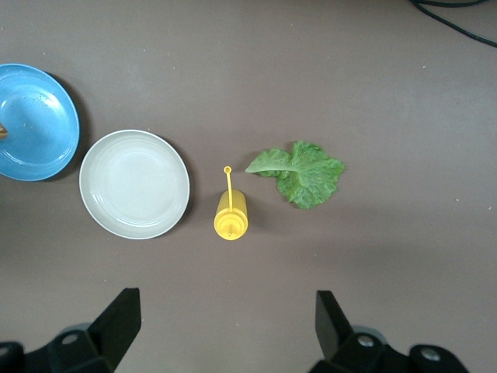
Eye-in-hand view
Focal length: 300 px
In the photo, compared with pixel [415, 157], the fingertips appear lower.
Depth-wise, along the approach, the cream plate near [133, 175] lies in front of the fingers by 39.3 cm.
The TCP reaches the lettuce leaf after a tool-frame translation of 11.3 cm right, 4.3 cm up and 37.4 cm forward.
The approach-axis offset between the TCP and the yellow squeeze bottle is 24.7 cm.
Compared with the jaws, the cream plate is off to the left.
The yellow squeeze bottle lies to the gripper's left.
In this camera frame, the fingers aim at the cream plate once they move up.
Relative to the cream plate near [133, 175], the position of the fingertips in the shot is lower.
